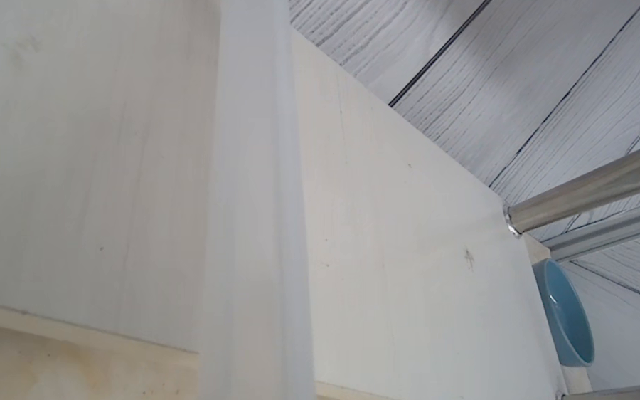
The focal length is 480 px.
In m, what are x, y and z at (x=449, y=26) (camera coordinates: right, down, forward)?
(0.112, -0.146, 0.463)

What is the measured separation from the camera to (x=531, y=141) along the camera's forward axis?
623 mm

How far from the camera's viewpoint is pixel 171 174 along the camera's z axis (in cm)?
17.3

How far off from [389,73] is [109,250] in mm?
397

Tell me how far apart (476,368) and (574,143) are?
1.382 feet

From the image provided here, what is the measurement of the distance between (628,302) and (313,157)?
0.65m

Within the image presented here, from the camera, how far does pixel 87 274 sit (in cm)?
13.3

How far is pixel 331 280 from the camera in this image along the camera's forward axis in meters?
0.23

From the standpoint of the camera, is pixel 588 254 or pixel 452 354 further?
pixel 588 254

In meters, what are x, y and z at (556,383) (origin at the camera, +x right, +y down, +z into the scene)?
(0.177, 0.134, 0.403)

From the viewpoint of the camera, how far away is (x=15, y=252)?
119 millimetres

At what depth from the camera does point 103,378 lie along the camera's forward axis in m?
0.19

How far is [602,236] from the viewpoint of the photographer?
30.45 inches

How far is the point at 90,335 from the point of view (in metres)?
0.13

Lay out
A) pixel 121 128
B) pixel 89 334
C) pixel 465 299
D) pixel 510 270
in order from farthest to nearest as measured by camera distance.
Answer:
pixel 510 270 → pixel 465 299 → pixel 121 128 → pixel 89 334

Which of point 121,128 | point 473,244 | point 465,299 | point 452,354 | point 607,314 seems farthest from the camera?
point 607,314

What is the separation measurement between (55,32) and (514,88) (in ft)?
1.60

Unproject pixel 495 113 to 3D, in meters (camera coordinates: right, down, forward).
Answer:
(0.187, -0.089, 0.573)

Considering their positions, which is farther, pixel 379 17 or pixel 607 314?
pixel 607 314

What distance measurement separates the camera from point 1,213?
120mm

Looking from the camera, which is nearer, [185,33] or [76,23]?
[76,23]

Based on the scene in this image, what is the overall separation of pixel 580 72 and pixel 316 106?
38.0 cm
